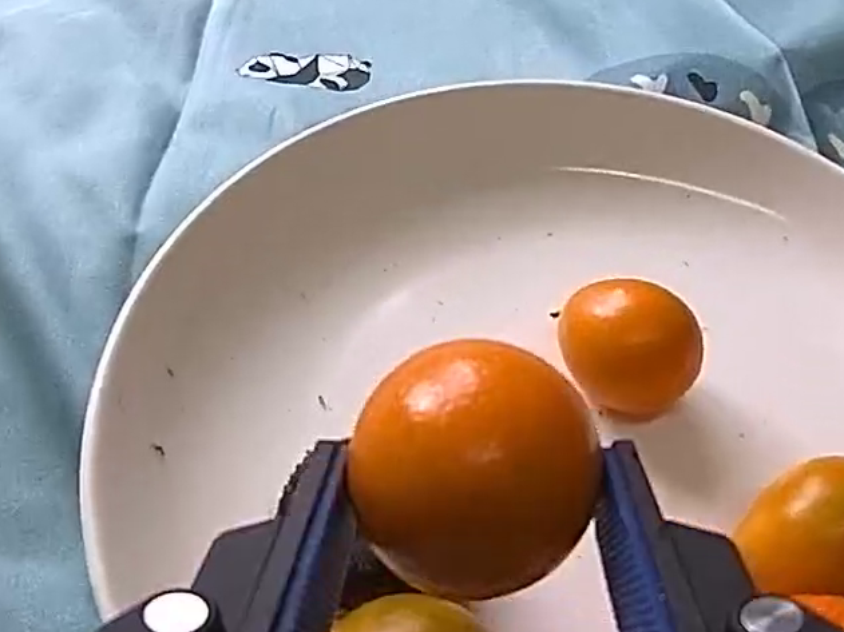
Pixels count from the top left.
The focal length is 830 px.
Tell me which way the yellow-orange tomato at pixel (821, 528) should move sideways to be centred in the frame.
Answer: left
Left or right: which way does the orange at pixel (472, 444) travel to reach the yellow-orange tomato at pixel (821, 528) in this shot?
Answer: right
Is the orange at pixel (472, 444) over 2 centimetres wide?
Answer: yes
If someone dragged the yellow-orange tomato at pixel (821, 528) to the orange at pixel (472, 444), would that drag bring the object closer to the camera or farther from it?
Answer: closer
